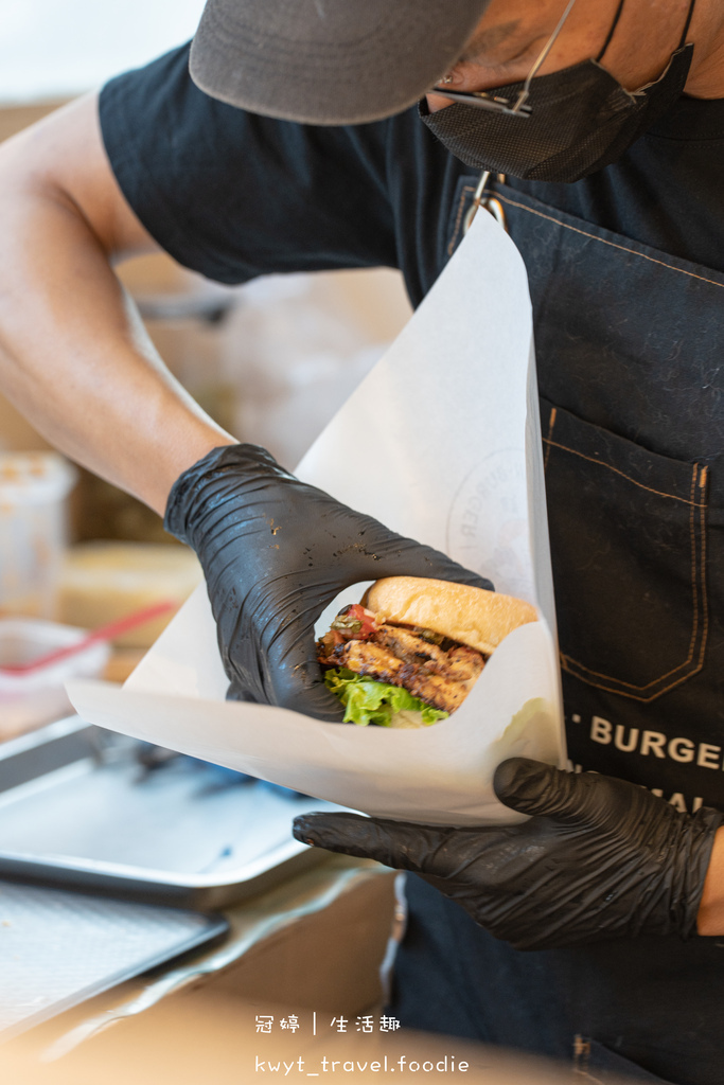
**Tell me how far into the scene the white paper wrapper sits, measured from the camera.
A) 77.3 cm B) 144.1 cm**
A

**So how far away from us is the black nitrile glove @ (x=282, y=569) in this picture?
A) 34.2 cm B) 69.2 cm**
B

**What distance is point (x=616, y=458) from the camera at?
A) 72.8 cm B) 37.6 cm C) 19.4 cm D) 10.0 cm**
A

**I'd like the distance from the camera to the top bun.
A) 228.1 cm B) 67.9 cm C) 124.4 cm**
B

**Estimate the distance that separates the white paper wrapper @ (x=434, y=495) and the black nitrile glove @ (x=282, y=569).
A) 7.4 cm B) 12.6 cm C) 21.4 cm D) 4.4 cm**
B

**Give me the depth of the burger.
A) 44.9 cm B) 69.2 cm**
B

